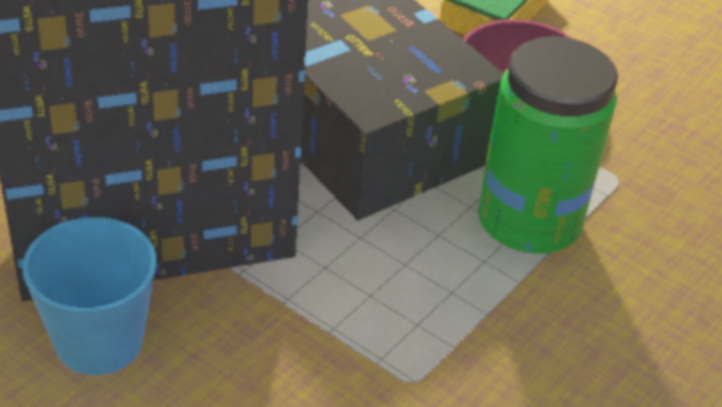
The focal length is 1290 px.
Of point 80,7 and point 570,64, the one nearer the lens is point 80,7.
Of point 340,110 and point 43,23, the one nearer the lens is point 43,23.
Of point 379,75 and point 255,62, the one nearer the lens is point 255,62.
The box at 390,94 is at a depth of 0.942 m.
Straight-line distance, point 407,138 to the box at 390,94: 0.035 m.
